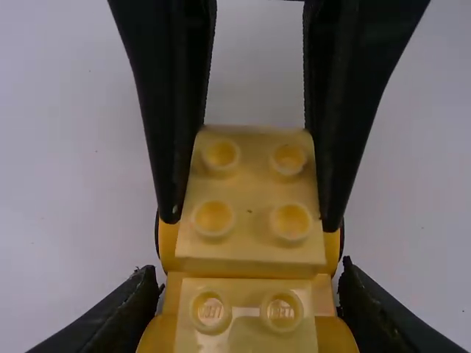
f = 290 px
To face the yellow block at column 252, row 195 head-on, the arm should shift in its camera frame up.
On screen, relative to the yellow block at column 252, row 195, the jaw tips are lower.
